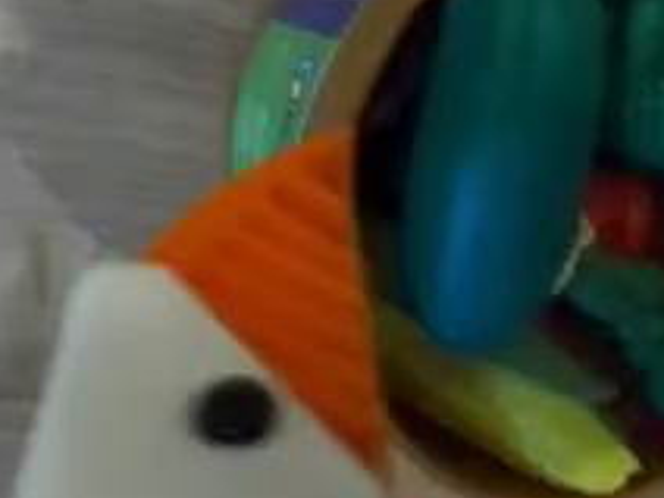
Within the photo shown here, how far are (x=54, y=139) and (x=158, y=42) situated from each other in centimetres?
3.6

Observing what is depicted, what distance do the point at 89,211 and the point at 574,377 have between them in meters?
0.128

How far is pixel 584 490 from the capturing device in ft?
0.823

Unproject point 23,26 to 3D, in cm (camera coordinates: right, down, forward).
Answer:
(-7.5, -5.4, 27.3)

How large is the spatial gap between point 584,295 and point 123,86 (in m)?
0.125

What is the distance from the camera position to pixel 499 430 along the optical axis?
244 millimetres

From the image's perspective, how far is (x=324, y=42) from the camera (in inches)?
9.02

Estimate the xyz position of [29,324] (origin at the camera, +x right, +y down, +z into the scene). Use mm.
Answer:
(-77, 19, 295)

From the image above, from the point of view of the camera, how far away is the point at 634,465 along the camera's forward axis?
24.8 cm

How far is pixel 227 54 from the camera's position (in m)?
0.295

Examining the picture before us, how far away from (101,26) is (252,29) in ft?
0.131

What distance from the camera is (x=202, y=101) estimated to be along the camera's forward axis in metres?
0.296

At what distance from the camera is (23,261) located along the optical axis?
289 mm

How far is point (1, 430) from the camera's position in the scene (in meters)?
0.299

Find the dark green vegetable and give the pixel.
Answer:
(502, 126)
